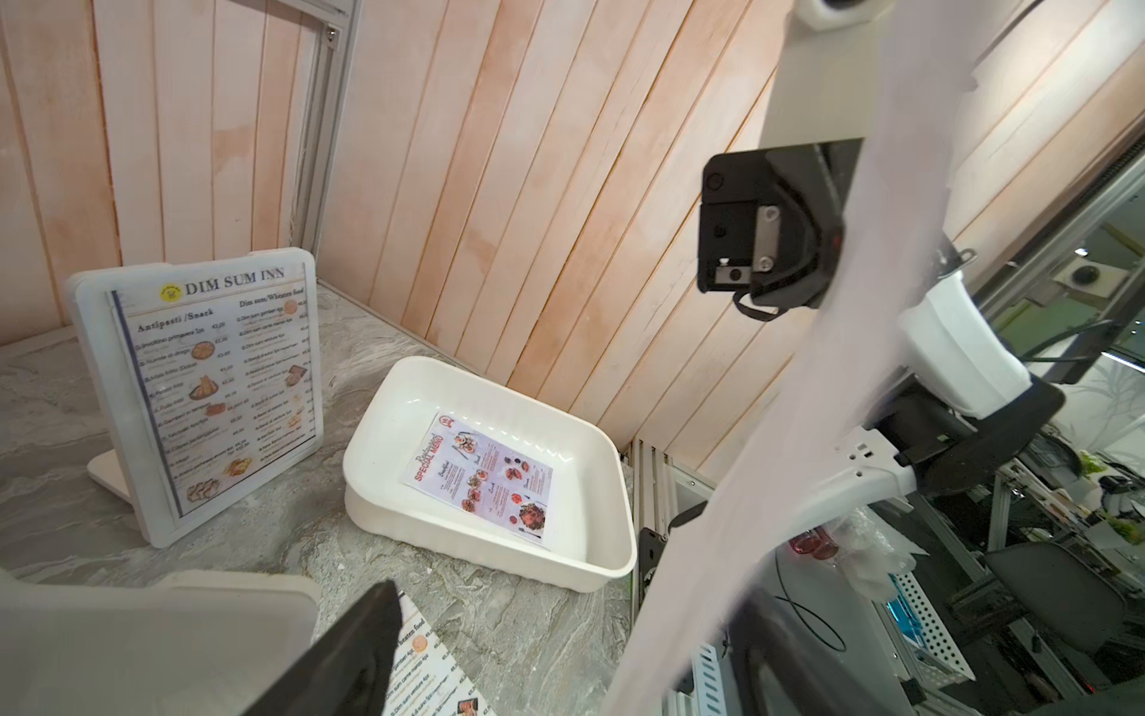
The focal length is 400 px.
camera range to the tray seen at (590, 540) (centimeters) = 55.6
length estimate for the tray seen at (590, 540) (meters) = 0.350
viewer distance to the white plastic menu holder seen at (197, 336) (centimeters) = 30.4
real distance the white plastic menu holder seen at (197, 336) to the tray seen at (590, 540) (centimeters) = 47.4
